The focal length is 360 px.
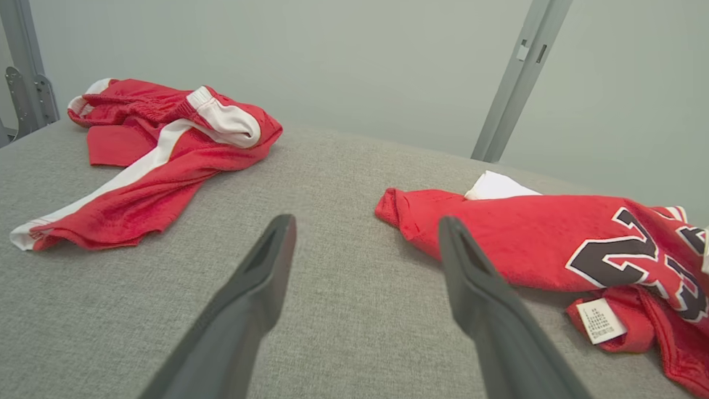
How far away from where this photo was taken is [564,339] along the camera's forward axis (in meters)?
0.235

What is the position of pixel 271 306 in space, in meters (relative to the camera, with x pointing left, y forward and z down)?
(0.019, 0.083, 0.025)

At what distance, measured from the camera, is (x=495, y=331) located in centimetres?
7.0

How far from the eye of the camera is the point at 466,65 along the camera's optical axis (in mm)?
711

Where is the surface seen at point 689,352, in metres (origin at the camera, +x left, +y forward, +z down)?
(-0.226, 0.226, 0.103)

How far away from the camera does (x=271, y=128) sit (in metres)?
0.352

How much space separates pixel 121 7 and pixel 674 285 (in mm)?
921

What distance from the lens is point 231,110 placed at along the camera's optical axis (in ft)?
1.012

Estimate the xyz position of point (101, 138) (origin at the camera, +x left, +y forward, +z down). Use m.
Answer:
(0.234, 0.327, -0.057)

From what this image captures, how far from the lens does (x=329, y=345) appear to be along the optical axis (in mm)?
204

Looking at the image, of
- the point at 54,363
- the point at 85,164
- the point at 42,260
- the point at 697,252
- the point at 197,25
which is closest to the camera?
the point at 54,363

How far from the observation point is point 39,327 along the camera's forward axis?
184 mm

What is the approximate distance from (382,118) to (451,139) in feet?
0.531

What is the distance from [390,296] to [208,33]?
2.252ft

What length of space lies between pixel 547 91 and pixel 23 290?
848mm

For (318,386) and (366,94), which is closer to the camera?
(318,386)

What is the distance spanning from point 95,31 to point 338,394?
34.05 inches

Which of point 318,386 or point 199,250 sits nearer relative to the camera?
point 318,386

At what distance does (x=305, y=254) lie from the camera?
0.847 ft

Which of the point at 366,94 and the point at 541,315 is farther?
the point at 366,94

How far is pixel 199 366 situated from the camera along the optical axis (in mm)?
62

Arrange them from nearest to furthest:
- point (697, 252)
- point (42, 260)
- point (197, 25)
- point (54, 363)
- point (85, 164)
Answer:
point (54, 363), point (42, 260), point (697, 252), point (85, 164), point (197, 25)

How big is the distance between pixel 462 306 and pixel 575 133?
0.850m
